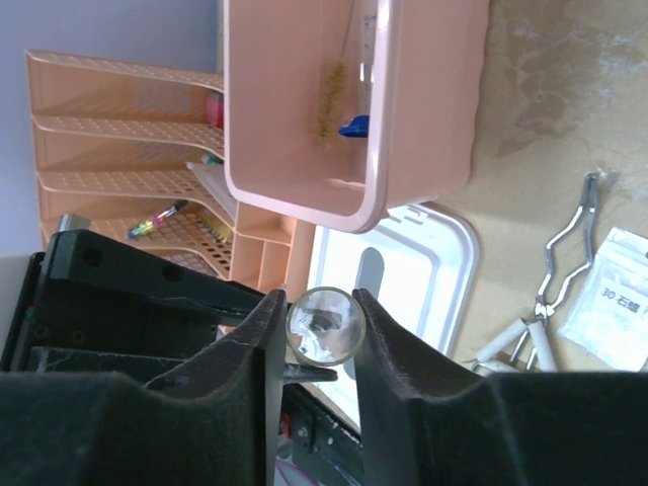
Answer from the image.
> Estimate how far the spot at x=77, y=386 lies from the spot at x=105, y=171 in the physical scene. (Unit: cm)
69.9 cm
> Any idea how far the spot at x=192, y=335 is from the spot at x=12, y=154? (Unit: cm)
62.1 cm
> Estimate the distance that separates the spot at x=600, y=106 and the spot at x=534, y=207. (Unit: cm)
8.4 cm
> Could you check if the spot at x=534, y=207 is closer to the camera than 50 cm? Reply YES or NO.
YES
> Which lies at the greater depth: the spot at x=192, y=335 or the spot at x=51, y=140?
the spot at x=51, y=140
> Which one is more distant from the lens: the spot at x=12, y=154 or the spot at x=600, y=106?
the spot at x=12, y=154
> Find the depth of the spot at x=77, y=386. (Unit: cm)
3.4 cm
